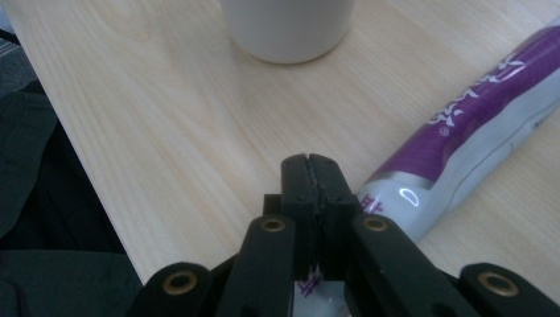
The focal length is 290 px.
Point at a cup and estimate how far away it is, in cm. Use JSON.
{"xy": [287, 31], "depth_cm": 13.3}
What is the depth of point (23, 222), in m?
0.230
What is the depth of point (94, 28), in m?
0.178
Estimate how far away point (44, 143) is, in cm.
24.7
